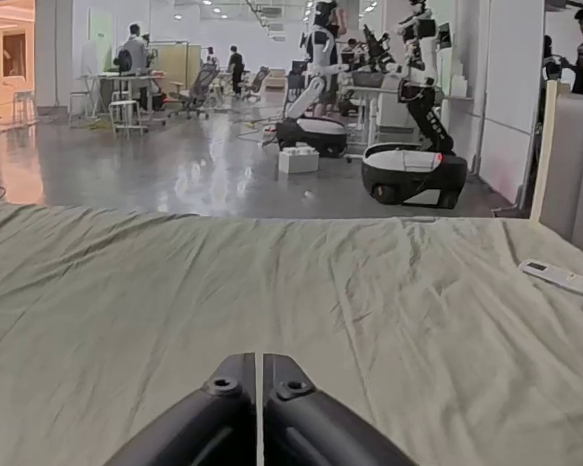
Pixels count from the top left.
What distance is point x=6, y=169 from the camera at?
130.5 in
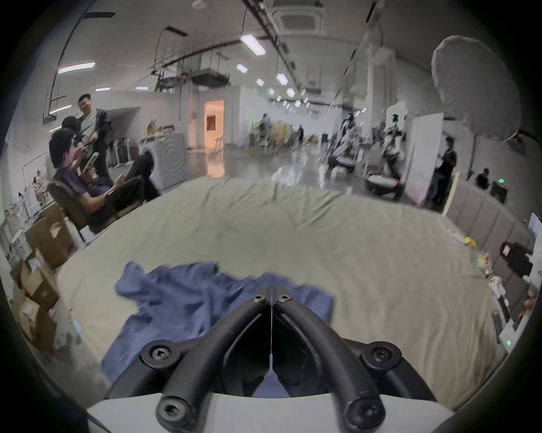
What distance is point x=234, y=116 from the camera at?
230.7 in
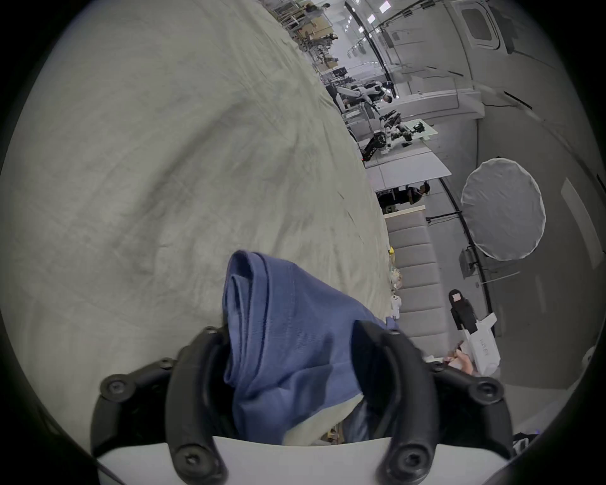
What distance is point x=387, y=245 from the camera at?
45.0 in
